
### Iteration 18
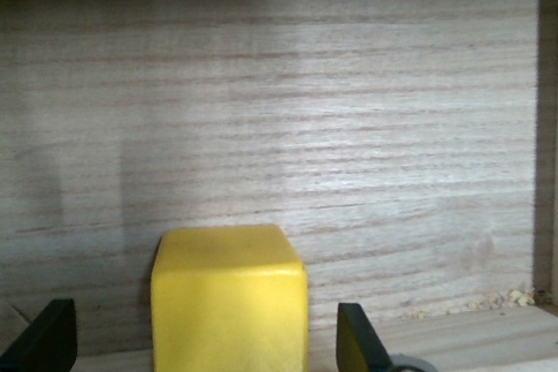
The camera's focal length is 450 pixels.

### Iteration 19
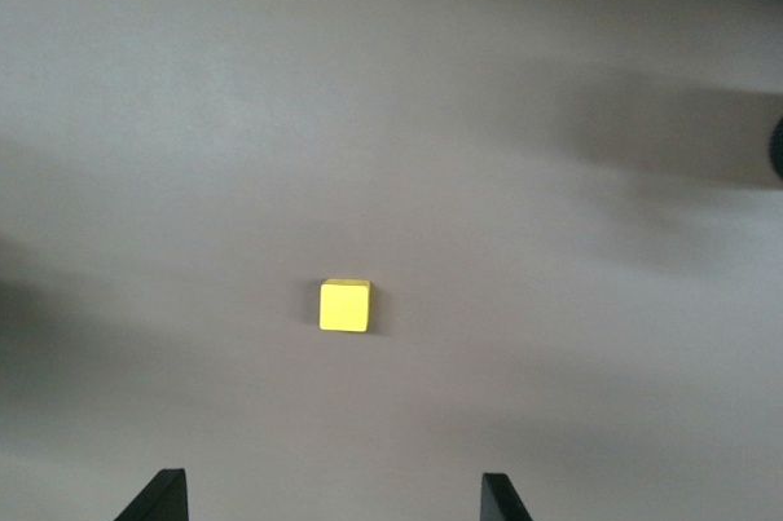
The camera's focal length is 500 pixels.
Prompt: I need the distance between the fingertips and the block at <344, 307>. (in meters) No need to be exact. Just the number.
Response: 0.37

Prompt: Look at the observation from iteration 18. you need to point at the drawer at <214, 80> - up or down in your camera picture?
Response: up

